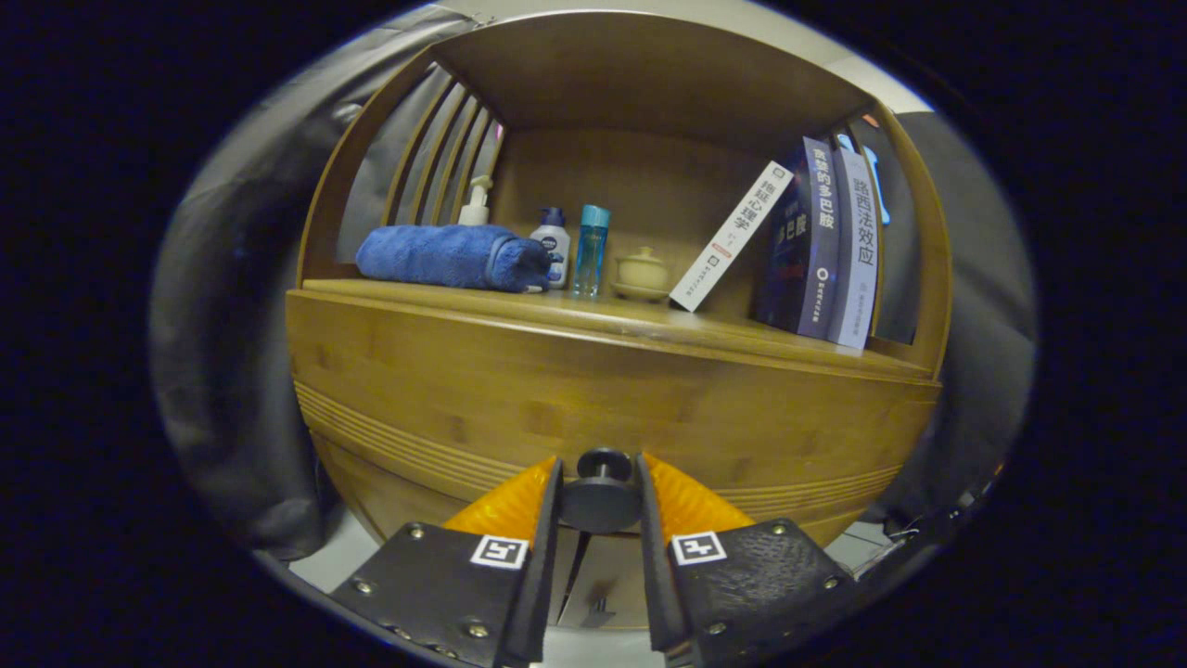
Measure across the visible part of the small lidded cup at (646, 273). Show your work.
Real span ≈ 6.9 cm
Opposite edges: (616, 271), (669, 276)
Span in the image = sqrt((669 - 616)^2 + (276 - 271)^2) = 53 px
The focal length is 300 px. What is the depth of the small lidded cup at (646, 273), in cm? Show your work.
Distance from the camera = focal length * real span / span in the image = 300 * 6.9 / 53 = 39.1 cm
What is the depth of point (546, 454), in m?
0.152
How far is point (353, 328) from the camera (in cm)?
14.7
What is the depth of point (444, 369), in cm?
14.7
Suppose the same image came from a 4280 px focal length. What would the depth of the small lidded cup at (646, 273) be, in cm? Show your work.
Distance from the camera = focal length * real span / span in the image = 4280 * 6.9 / 53 = 557.2 cm
